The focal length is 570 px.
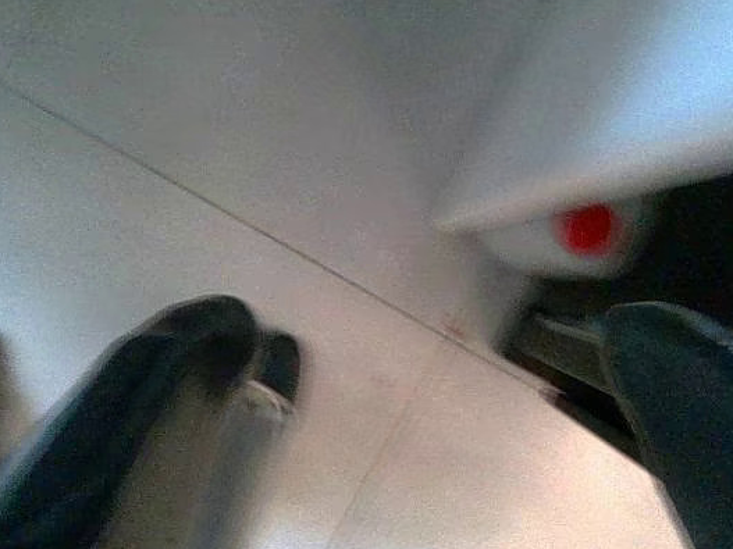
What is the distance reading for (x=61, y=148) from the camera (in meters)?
0.644

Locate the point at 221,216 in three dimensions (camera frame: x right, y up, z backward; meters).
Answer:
(-0.165, 0.067, -0.653)

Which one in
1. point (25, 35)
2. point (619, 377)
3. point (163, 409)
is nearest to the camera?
point (163, 409)

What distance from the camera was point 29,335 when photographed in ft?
2.143

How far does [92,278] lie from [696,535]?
2.224ft

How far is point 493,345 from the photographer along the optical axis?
678 millimetres

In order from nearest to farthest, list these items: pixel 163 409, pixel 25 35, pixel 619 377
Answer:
pixel 163 409 → pixel 619 377 → pixel 25 35

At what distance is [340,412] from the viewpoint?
2.214 feet

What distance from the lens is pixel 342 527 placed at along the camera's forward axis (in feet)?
2.265

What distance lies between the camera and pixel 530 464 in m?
0.693

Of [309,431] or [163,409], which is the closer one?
[163,409]

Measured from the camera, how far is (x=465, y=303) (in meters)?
0.673

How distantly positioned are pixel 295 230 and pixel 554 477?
0.438m

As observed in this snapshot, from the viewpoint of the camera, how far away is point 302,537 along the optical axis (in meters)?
0.690

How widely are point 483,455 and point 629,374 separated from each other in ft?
2.071

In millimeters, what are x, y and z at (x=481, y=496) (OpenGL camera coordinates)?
(142, -272, -694)

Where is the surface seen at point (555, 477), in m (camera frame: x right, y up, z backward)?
(0.234, -0.251, -0.697)

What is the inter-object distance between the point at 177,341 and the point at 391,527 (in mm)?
686

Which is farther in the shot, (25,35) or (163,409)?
(25,35)

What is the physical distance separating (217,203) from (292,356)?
195 mm

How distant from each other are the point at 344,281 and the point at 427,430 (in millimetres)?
206

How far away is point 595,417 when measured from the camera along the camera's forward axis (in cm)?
49.2

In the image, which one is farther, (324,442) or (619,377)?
(324,442)
